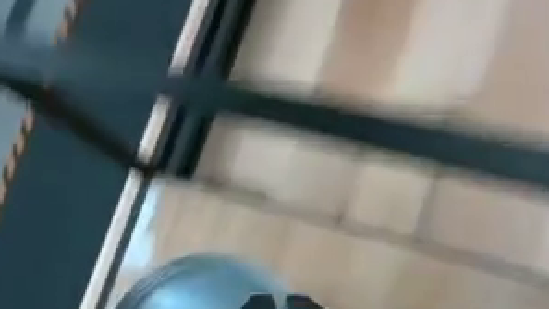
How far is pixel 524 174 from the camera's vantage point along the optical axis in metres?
0.12

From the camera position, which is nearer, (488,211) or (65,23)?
(488,211)

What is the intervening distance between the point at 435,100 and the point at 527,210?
0.07m

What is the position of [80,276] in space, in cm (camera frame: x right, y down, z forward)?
(-42.5, 26.6, 125.8)

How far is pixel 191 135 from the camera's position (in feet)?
1.11

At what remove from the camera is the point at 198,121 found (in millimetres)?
343

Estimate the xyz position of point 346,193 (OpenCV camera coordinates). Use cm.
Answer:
(3.7, 2.1, 31.7)

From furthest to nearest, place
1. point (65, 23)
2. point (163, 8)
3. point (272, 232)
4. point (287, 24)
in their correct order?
point (65, 23) > point (163, 8) > point (287, 24) > point (272, 232)

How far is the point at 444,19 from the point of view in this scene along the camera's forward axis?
0.34m

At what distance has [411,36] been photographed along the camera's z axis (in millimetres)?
338

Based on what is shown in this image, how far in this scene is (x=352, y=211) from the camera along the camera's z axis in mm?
313

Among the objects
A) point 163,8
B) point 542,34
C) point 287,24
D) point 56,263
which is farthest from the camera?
point 163,8

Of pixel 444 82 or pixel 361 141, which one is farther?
pixel 444 82

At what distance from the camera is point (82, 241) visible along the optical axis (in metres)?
1.28

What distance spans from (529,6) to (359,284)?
0.17 m

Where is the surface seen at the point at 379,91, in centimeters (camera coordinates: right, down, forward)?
(5.5, -3.3, 33.1)

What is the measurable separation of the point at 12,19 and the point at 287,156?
1507 mm

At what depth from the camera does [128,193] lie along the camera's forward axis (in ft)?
1.06

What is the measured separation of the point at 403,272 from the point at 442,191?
0.07 m

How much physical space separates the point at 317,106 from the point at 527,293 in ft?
0.48

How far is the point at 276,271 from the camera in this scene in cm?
26.7

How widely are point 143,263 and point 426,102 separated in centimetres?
16.7

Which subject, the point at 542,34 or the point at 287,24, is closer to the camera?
the point at 542,34
